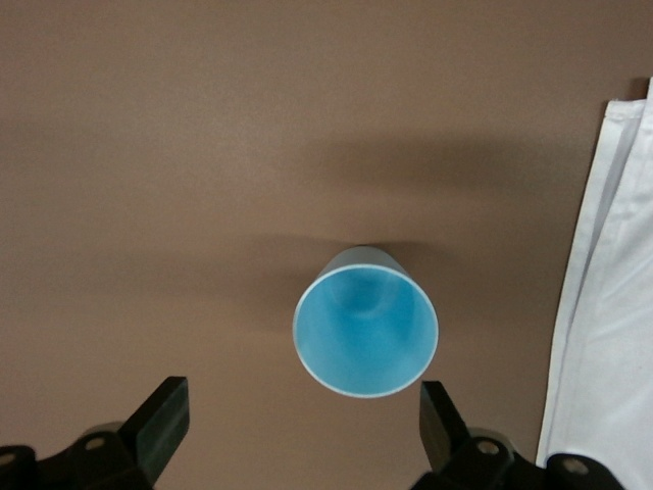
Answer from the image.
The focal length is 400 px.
pixel <327, 457> depth value: 0.329 m
pixel <351, 20> depth value: 0.248 m
pixel <384, 217> depth value: 0.277 m
pixel <147, 61> depth value: 0.263 m
pixel <119, 338> depth value: 0.315 m
pixel <390, 63> depth value: 0.252 m
depth to pixel <17, 415>: 0.340 m
pixel <390, 63> to pixel <327, 457> dist: 0.306 m
